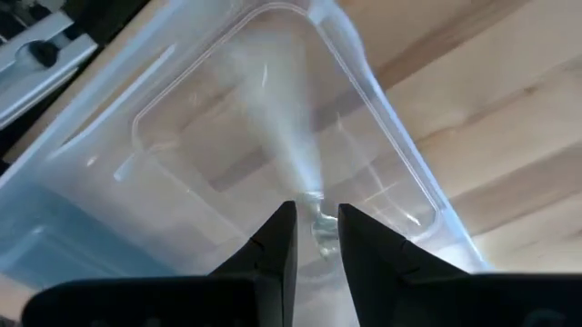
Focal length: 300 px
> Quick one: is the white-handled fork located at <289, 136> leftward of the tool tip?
yes
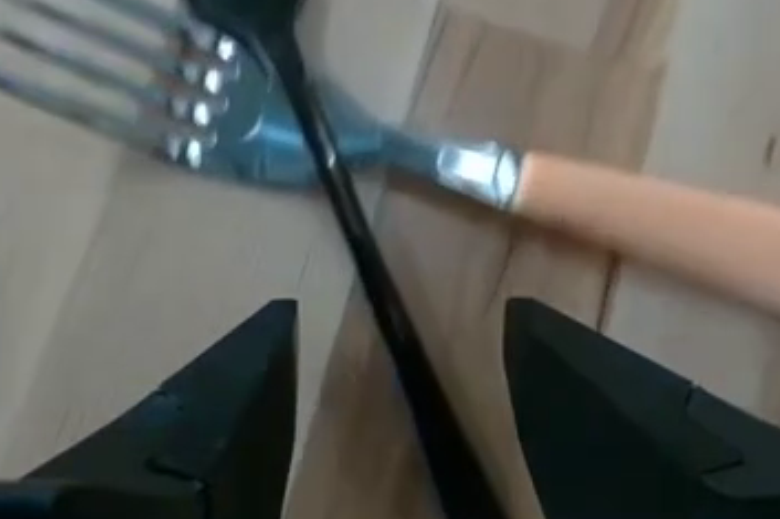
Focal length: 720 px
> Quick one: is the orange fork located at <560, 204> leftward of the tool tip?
no
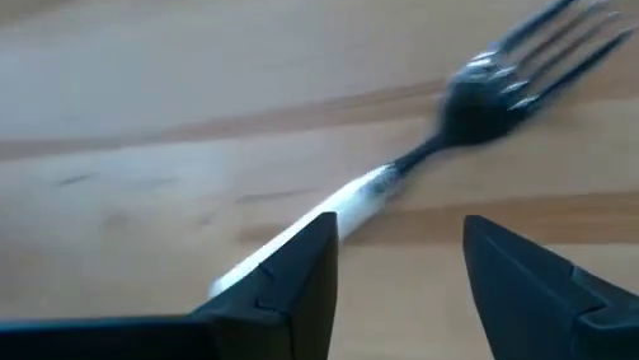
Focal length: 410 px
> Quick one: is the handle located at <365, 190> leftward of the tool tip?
yes
